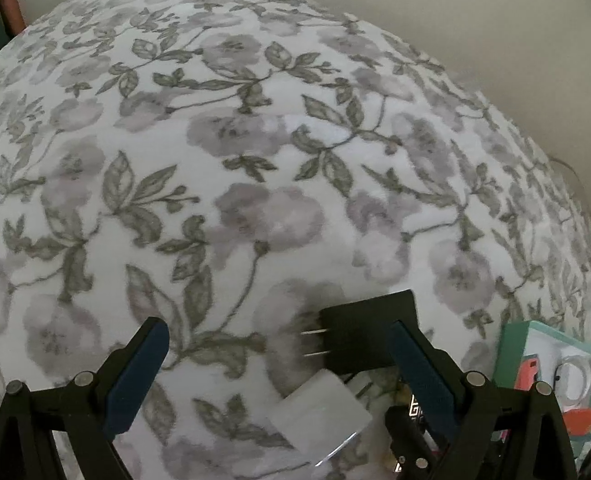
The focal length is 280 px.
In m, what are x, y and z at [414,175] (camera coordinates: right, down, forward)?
(0.099, -0.053, 0.213)

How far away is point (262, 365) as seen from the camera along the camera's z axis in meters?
0.15

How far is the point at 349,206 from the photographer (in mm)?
191

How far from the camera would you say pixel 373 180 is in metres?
0.20

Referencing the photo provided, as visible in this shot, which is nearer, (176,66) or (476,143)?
(176,66)

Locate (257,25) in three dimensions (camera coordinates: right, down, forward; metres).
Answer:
(-0.040, -0.251, 0.255)

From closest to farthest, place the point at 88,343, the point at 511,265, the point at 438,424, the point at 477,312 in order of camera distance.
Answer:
the point at 438,424 < the point at 88,343 < the point at 477,312 < the point at 511,265

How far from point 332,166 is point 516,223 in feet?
0.69

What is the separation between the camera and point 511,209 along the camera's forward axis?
231mm

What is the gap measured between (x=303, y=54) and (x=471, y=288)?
0.888ft

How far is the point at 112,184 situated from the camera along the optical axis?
0.17m

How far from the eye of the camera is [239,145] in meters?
0.19

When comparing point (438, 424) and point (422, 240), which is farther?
point (422, 240)

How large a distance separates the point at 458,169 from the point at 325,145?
0.444 ft

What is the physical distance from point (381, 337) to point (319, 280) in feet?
0.17

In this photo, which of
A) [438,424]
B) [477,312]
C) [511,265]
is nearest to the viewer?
[438,424]

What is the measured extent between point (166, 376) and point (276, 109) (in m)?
0.21

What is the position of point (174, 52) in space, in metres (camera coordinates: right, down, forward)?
(-0.121, -0.194, 0.221)

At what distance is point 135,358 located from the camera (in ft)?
0.25

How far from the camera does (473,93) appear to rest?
0.29 meters

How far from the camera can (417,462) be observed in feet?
0.34

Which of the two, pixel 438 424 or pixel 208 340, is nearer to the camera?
pixel 438 424

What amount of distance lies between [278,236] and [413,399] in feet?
0.44
